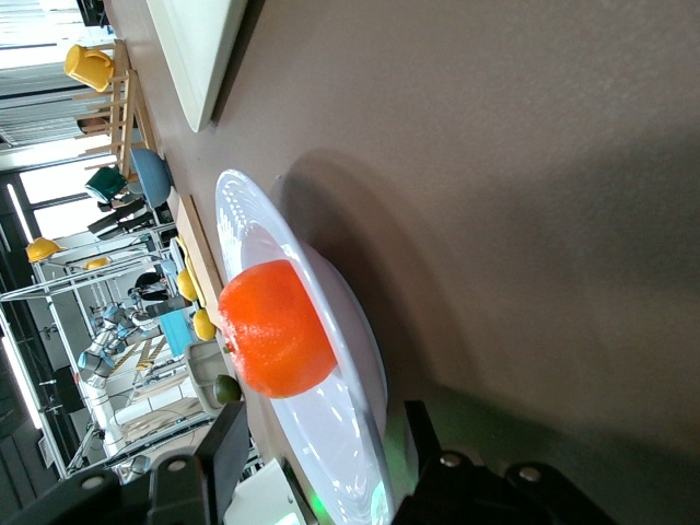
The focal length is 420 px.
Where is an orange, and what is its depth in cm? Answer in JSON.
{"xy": [278, 343], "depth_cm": 19.8}
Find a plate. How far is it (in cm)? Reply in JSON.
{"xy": [331, 423], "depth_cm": 27.8}
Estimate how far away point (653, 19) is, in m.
0.067
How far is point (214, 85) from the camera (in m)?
0.285
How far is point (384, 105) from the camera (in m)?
0.139
